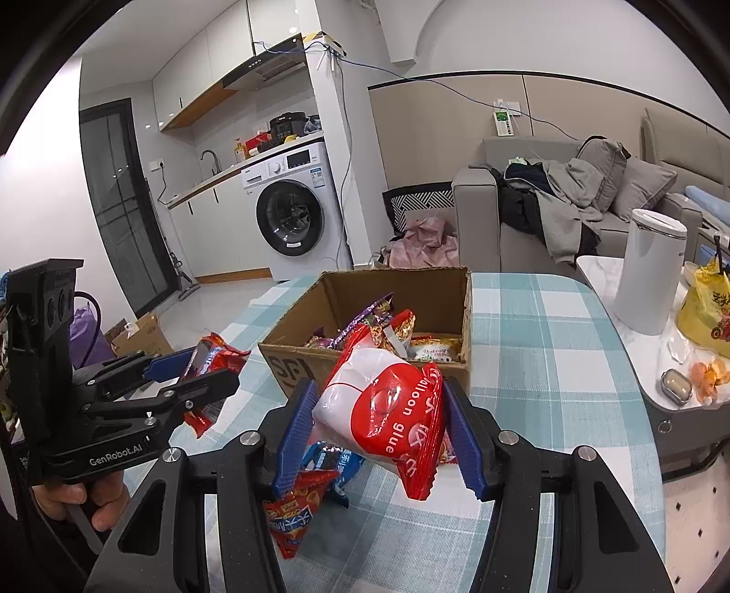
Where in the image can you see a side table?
(656,361)

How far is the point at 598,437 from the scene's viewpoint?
0.207 meters

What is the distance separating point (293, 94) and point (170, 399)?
2.450m

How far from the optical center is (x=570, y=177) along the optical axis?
106.0 cm

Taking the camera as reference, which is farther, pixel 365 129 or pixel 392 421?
pixel 365 129

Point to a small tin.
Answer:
(675, 387)

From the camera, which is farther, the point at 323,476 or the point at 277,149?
the point at 277,149

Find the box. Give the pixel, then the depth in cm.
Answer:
(291, 361), 27.0 cm

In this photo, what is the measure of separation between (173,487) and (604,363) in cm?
43.0

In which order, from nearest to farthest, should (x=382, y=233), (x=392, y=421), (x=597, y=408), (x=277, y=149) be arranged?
(x=392, y=421), (x=597, y=408), (x=277, y=149), (x=382, y=233)

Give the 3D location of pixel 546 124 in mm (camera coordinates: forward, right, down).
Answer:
(1304, 1135, -1294)

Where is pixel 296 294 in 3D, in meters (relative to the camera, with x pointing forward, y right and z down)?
(0.703, -0.212, -0.055)

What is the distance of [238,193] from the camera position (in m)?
1.783

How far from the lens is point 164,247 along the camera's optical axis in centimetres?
219.9

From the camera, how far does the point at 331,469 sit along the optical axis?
208 millimetres

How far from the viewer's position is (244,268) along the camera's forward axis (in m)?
2.226

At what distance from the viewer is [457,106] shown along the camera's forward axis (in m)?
1.462

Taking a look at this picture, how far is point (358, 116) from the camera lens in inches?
58.13

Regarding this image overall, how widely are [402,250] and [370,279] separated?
1.517 metres

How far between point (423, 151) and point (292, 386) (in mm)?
1950
